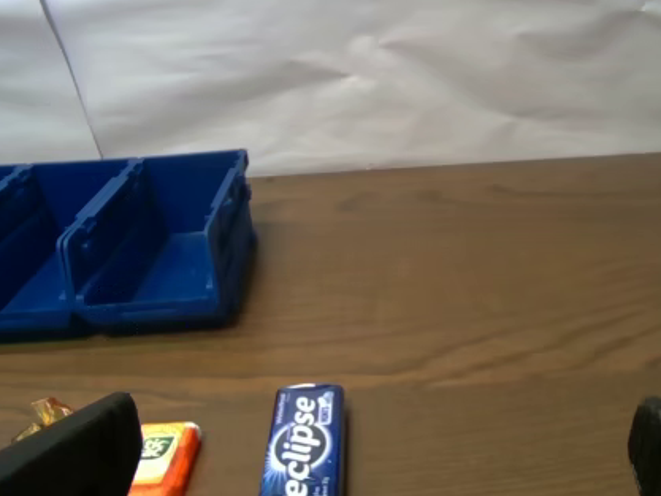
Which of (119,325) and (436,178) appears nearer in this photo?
(119,325)

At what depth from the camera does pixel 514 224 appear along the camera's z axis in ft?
1.587

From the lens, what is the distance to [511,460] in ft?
0.888

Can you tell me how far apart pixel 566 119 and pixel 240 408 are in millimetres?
484

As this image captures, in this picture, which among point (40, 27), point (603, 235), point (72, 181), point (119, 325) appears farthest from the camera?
point (40, 27)

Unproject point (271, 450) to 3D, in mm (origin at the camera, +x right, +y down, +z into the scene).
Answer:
(-29, 102, 268)

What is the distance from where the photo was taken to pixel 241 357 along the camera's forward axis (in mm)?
367

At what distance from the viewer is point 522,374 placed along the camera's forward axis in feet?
1.056

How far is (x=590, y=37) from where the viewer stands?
0.528 meters

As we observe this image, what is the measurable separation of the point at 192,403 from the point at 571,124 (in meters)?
0.504

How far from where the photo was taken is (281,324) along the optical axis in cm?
39.3

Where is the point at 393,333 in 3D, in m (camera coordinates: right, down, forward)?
(0.046, 0.061, 0.369)

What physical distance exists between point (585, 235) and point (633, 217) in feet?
0.212

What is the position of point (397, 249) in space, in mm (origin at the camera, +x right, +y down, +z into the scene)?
(61, 1, 465)

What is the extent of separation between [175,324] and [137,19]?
1.104 feet

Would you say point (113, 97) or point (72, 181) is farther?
point (113, 97)

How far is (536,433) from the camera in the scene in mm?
283

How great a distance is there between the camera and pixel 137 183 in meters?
0.471

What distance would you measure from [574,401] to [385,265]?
194 mm

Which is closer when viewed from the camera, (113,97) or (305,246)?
(305,246)

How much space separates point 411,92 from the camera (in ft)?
1.874

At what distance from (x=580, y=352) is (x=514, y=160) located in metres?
0.333

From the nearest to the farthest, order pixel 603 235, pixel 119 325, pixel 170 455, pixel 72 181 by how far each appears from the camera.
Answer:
1. pixel 170 455
2. pixel 119 325
3. pixel 603 235
4. pixel 72 181
